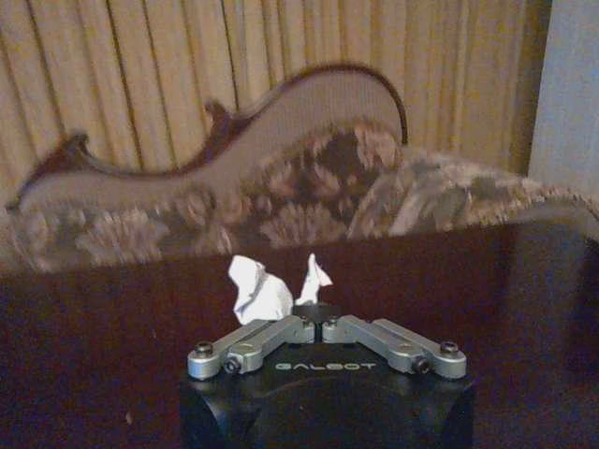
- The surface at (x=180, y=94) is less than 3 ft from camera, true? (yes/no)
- No
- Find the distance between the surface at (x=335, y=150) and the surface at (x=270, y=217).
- 1.1 ft
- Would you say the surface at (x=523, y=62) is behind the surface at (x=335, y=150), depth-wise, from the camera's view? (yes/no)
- Yes
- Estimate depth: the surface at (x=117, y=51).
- 6.0 ft
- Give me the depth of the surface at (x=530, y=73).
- 6.9 ft
